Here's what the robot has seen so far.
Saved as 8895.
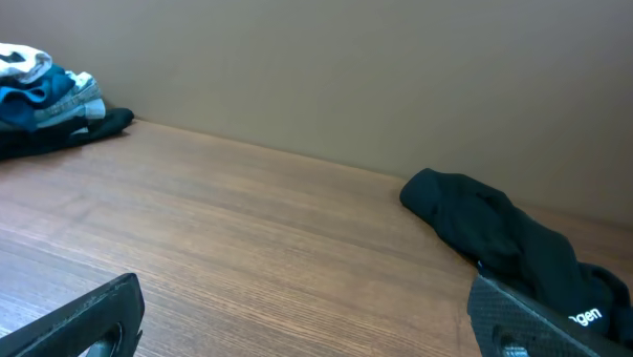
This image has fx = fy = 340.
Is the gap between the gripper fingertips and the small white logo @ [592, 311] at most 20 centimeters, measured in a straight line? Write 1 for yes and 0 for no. 0
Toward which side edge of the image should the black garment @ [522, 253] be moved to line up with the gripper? left
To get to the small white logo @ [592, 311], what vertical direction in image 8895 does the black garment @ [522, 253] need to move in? down
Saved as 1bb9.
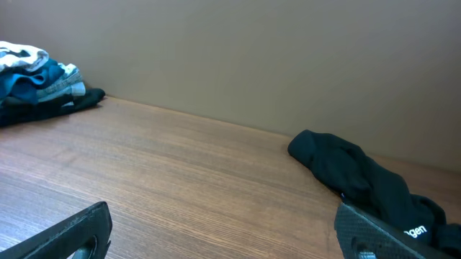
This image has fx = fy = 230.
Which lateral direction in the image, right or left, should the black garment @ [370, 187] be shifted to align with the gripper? left
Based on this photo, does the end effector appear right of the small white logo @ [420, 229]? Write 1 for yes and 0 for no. 0
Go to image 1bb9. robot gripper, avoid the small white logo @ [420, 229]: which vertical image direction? up
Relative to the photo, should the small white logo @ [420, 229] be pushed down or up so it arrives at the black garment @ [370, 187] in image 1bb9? up
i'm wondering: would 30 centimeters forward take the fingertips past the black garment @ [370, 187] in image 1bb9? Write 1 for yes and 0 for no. 1
